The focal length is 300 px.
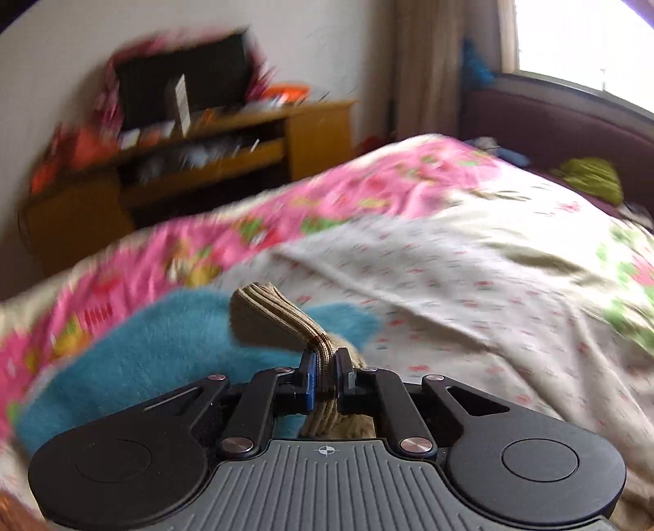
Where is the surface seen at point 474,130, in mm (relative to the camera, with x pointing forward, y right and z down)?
(1639, 954, -987)

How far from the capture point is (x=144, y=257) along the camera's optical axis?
411 mm

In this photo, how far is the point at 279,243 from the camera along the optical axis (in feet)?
1.572

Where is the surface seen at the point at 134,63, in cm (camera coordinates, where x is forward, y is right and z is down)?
(78.9, -76.9, -87.5)

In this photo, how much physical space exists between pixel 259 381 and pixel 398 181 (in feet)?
2.300

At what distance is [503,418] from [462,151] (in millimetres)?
1069

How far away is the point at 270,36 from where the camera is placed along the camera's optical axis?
47.90 inches

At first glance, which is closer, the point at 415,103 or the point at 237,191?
the point at 237,191

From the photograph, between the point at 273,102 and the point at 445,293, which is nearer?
the point at 445,293

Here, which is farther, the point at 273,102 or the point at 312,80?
the point at 312,80

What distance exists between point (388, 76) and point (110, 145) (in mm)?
1821

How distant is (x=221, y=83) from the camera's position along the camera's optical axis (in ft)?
3.450

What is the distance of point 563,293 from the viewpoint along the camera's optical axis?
328mm

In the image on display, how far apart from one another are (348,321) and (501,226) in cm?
35.3

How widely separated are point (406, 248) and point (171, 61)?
1.229 metres

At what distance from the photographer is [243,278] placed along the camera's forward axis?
379 mm

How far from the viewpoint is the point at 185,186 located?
0.882 m

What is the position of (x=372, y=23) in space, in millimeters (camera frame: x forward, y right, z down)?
(1482, 297, -1738)

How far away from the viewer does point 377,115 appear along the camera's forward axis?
6.217ft

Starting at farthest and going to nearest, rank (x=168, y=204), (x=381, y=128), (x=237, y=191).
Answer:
(x=381, y=128), (x=237, y=191), (x=168, y=204)

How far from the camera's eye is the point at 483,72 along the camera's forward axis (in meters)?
1.439

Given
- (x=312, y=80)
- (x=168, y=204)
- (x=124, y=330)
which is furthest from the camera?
(x=312, y=80)

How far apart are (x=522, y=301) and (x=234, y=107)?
4.247ft
